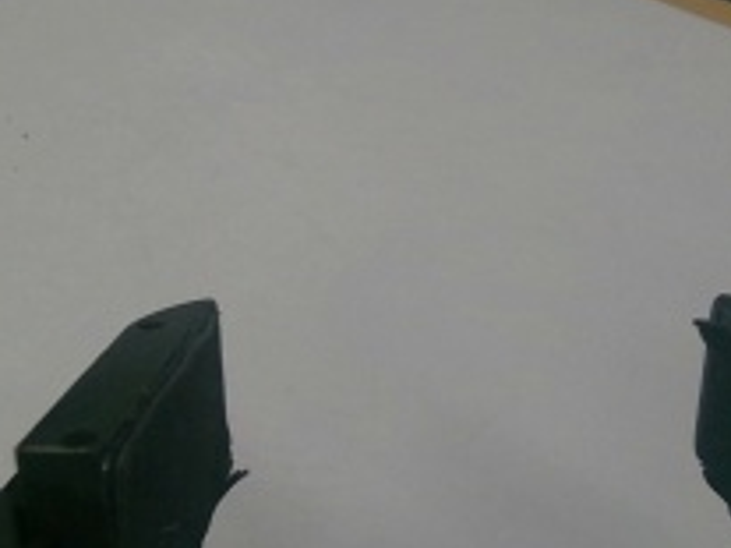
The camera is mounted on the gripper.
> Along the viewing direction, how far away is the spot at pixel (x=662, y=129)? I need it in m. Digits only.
0.299
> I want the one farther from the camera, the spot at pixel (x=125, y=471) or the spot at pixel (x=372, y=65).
spot at pixel (x=372, y=65)
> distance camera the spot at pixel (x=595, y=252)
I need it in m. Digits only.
0.236
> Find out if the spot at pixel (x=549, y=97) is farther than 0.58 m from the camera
no
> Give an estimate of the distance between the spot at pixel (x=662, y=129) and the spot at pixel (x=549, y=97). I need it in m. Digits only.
0.046
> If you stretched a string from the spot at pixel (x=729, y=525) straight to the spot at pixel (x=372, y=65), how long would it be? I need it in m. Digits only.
0.212
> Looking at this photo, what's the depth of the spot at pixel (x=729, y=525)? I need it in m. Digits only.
0.168
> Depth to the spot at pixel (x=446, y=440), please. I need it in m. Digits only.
0.177
